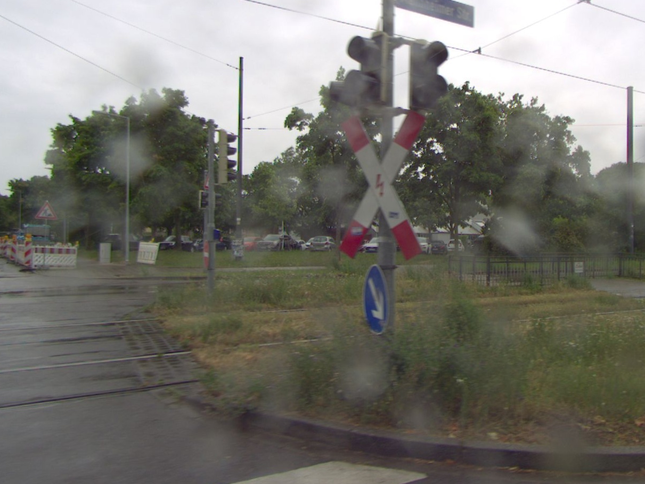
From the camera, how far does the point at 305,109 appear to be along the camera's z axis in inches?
181

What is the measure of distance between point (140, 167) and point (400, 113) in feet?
89.6

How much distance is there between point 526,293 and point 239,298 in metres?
6.68

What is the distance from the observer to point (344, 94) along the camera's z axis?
4.64 metres

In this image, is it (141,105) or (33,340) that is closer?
(33,340)

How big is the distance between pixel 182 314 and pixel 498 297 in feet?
22.8

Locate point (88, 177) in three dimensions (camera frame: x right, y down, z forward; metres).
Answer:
(-14.21, -3.81, 33.55)

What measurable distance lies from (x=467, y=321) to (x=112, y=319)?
6508mm

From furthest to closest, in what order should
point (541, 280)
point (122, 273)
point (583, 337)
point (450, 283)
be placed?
1. point (122, 273)
2. point (541, 280)
3. point (450, 283)
4. point (583, 337)

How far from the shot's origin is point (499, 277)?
14500 millimetres

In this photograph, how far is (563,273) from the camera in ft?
50.6

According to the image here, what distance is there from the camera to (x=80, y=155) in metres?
34.7

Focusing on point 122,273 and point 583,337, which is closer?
point 583,337

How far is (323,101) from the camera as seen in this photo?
14.9ft

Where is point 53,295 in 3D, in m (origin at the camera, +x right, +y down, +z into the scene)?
(-12.23, 2.32, 25.35)

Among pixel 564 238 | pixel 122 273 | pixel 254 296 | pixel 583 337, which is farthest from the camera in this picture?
pixel 564 238

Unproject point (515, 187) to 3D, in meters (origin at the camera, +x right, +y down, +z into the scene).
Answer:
(10.66, -2.90, 28.03)

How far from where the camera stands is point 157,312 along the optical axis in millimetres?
9764

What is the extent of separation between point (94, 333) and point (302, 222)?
24.2m

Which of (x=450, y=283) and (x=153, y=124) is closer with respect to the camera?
(x=450, y=283)

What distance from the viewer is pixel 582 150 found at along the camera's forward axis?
29778mm

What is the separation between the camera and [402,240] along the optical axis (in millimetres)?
4401

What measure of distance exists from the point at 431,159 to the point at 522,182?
6.38 m
